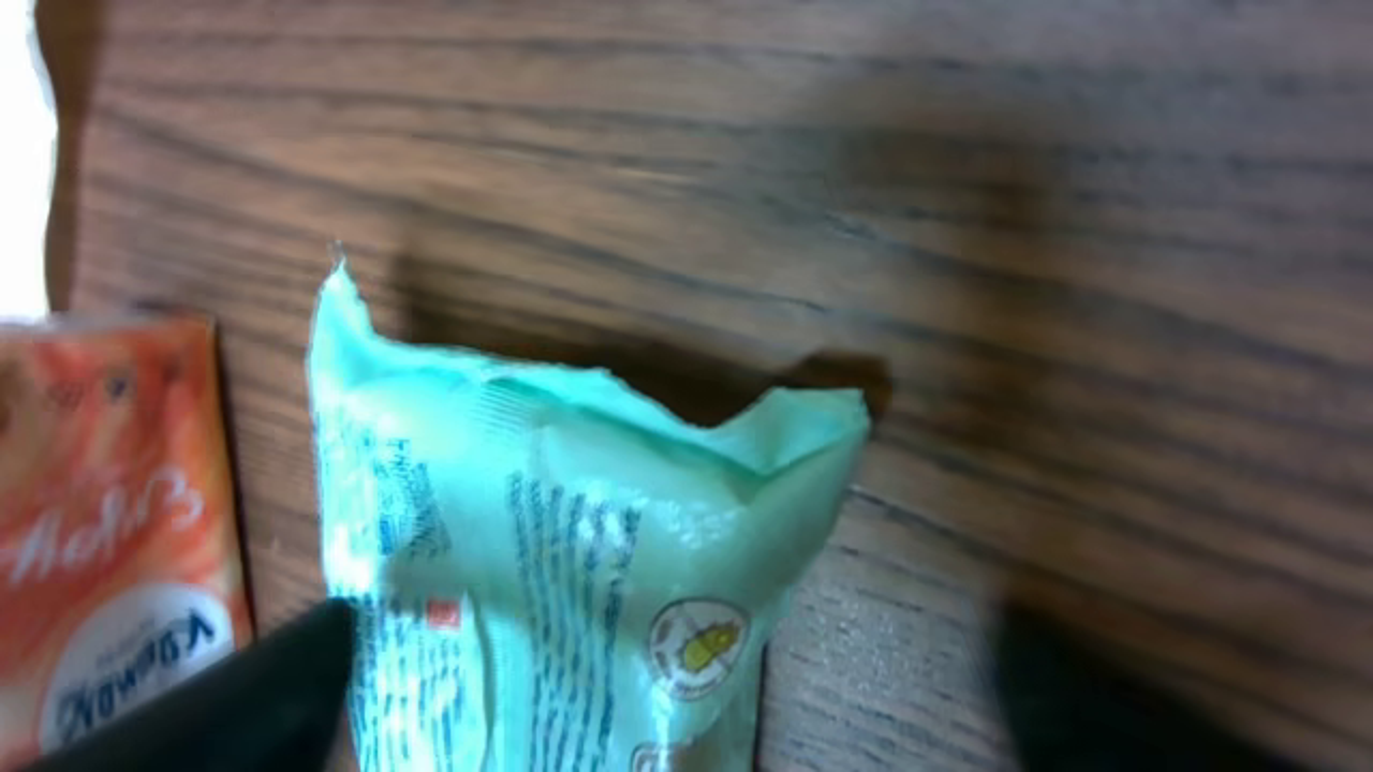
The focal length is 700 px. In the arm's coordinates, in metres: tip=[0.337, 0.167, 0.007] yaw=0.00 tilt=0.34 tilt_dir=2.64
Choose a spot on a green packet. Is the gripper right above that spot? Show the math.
Green packet: at (573, 539)
Where the gripper would land: (679, 638)
Offset right in the image ≈ -0.010 m
Offset up in the image ≈ 0.020 m
Image right, in the arm's axes = (cos(yaw), sin(yaw)) = (cos(0.00), sin(0.00)) = (1.000, 0.000)
Image up, in the arm's axes = (-sin(yaw), cos(yaw)) = (0.000, 1.000)
Move = offset right × image right + offset up × image up = -0.010 × (1.000, 0.000) + 0.020 × (0.000, 1.000) = (-0.010, 0.020) m
New position = tip + move = (0.337, 0.167) + (-0.010, 0.020) = (0.327, 0.187) m
Length of the move = √((-0.010)² + 0.020²) = 0.022 m
Lined up (within 0.02 m)? 0.022 ≥ 0.02, so no
